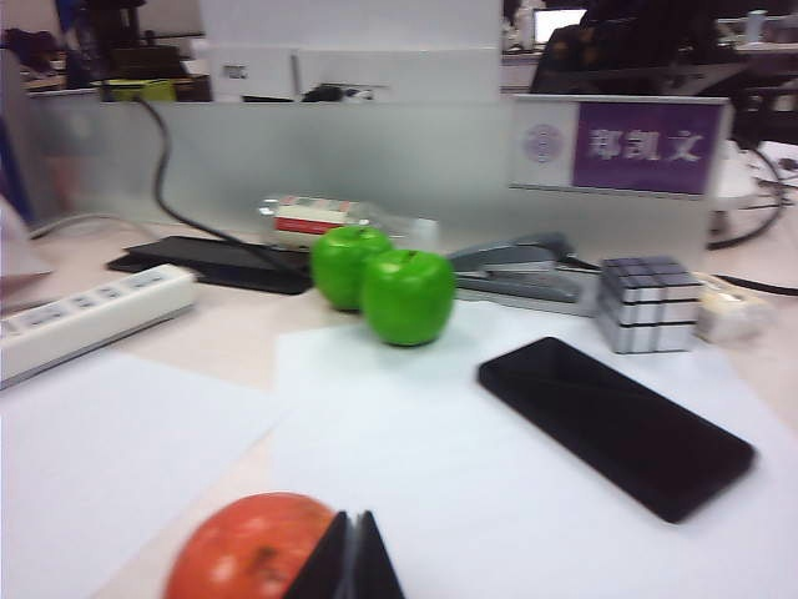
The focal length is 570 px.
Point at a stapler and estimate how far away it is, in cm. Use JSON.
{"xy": [518, 270], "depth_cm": 53.4}
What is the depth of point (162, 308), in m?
0.526
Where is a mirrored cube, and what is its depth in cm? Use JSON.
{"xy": [647, 303], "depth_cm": 42.5}
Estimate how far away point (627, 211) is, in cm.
55.3
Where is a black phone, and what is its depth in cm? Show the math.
Location: (614, 423)
Edges: (493, 359), (722, 491)
Size in pixels = √((722 - 493)² + (491 - 359)²) = 264 px
True size ≈ 16.7 cm
Depth = focal length × true size / size in pixels = 570 × 16.7 / 264 = 36.1 cm
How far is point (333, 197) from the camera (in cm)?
68.6
